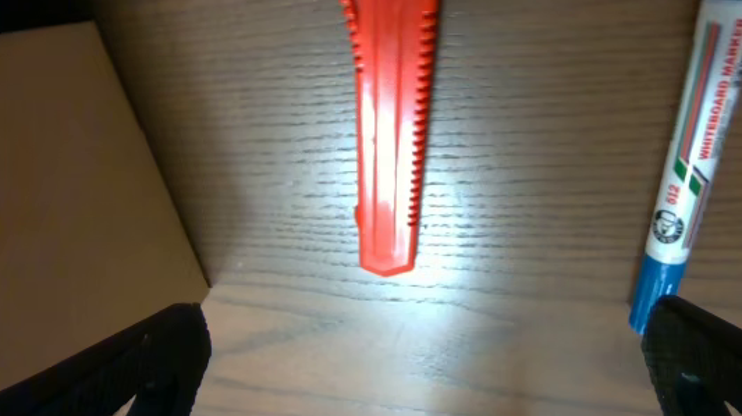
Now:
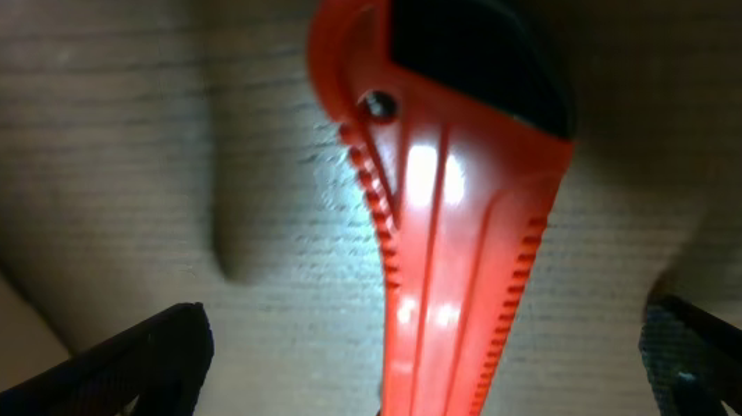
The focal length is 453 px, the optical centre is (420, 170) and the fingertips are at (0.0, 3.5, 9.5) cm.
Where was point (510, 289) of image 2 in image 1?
[421, 66]
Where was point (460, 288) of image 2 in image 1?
[393, 66]
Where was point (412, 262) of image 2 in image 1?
[368, 50]
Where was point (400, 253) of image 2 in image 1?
[361, 45]
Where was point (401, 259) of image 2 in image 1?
[362, 50]
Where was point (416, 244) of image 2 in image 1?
[369, 37]
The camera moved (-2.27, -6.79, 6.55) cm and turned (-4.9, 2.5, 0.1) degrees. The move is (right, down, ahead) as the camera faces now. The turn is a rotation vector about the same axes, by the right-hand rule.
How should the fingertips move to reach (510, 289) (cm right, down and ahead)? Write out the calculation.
In image 1: (421, 66)
Lens distortion: small
Corrected for the turn = (421, 66) rotated by (4.9, -2.5, -0.1) degrees = (401, 24)
Shift in y = 24 - 289 = -265 px
Pixels from centre = 24 - 170 = -146 px
Depth = (focal length * move down - pixels from centre * move ahead) / shift = (453 * (-6.79) - (-146) * 6.55) / (-265) = (-3075.87 - (-956.3)) / (-265) = -2119.57 / (-265) = 8.0 cm
Right of the camera = (x - centre x) * depth / focal length = (510 - 420) * 8.0 / 453 = 1.6 cm
Down from the camera = (y - centre y) * depth / focal length = (289 - 170) * 8.0 / 453 = 2.1 cm
From the fingertips = (right, down, depth) - fingertips = (1.6, 2.1, 8.0) - (0.0, 3.5, 9.5) = (1.6, -1.4, -1.5) cm
Between the fingers? no
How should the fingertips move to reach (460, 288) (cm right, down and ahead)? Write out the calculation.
In image 1: (393, 66)
Lens distortion: small
Corrected for the turn = (393, 66) rotated by (4.9, -2.5, -0.1) degrees = (372, 24)
Shift in y = 24 - 288 = -264 px
Pixels from centre = 24 - 170 = -146 px
Depth = (focal length * move down - pixels from centre * move ahead) / shift = (453 * (-6.79) - (-146) * 6.55) / (-264) = (-3075.87 - (-956.3)) / (-264) = -2119.57 / (-264) = 8.0 cm
Right of the camera = (x - centre x) * depth / focal length = (460 - 420) * 8.0 / 453 = 0.7 cm
Down from the camera = (y - centre y) * depth / focal length = (288 - 170) * 8.0 / 453 = 2.1 cm
From the fingertips = (right, down, depth) - fingertips = (0.7, 2.1, 8.0) - (0.0, 3.5, 9.5) = (0.7, -1.4, -1.5) cm
Between the fingers? no
